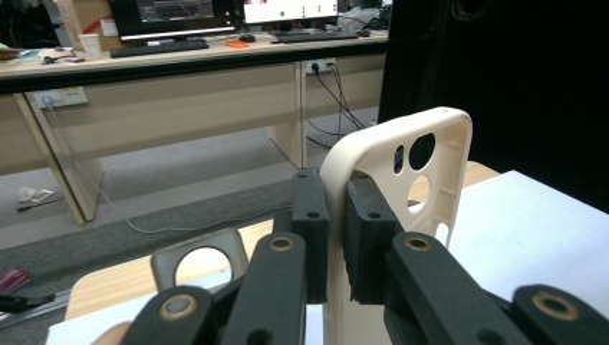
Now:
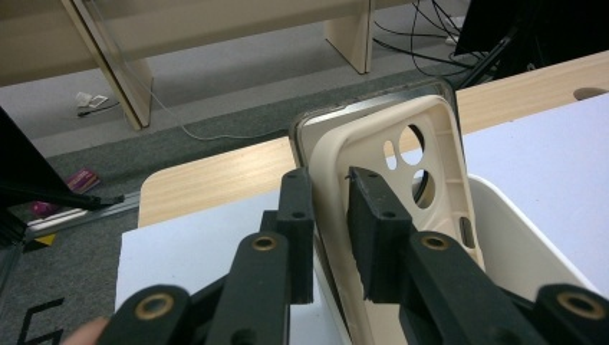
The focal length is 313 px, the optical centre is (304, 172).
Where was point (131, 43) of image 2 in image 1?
[85, 146]
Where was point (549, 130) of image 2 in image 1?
hidden
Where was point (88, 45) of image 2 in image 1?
[41, 148]
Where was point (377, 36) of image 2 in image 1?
[313, 136]
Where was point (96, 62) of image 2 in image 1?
[48, 162]
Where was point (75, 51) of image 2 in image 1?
[27, 153]
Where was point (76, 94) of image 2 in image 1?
[20, 188]
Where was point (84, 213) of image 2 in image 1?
[5, 316]
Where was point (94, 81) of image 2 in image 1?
[41, 176]
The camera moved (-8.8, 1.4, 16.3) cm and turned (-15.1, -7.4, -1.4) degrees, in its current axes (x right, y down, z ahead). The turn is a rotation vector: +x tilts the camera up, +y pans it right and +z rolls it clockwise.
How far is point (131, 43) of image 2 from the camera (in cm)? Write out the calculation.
Match in image 1: (85, 146)
Lens distortion: small
Corrected for the turn = (85, 146) rotated by (15.1, 7.4, 1.4) degrees = (132, 60)
Parallax in y = 60 - 43 = 17 px
Pixels from centre = 60 - 172 = -112 px
Depth = (focal length × move down - pixels from centre × move ahead) / parallax = (313 × 1.4 - (-112) × 16.3) / 17 = (438.2 - (-1825.6)) / 17 = 2263.8 / 17 = 133.2 cm
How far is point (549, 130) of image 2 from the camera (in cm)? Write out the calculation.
Match in image 1: hidden, so can't triangulate
Depth by eye ≈ 32.1 cm
